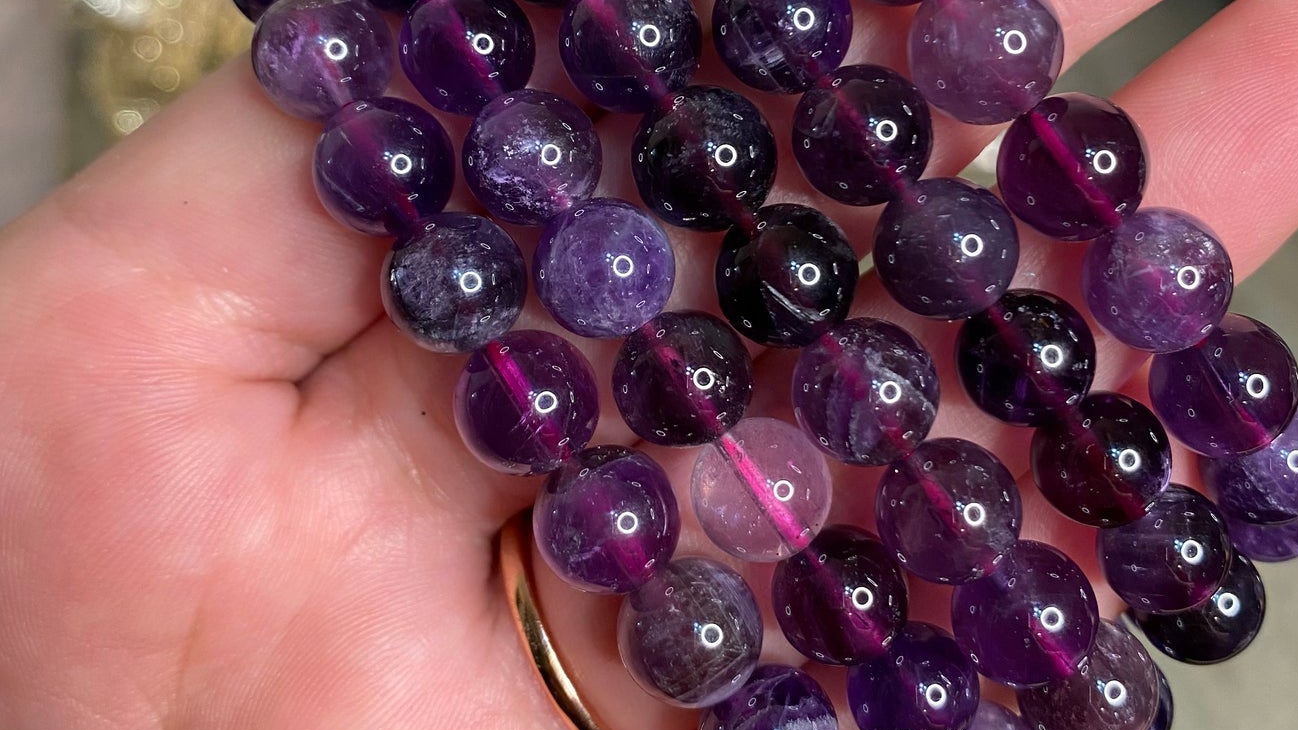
Depth reading at the purple bead seen at (1227, 388)?
A) 13.2 centimeters B) 6.2 centimeters
Answer: A)
Need depth of the stack of bracelets from the camera.
A) 7.8 centimeters B) 12.8 centimeters C) 21.0 centimeters
Answer: B)
I'd like the distance from the camera to the surface at (1059, 593).
A) 20.8 centimeters B) 13.0 centimeters
Answer: B)
Estimate how far from the lens the surface at (335, 379) is.
A) 14.5 centimeters B) 23.0 centimeters
Answer: A)
Determine whether the surface at (51, 658) is located at a distance greater than 8 centimeters from the camera.
A) Yes B) No
Answer: A)
is the surface at (867, 104) further away than 20 centimeters from cam
A) Yes B) No
Answer: B)
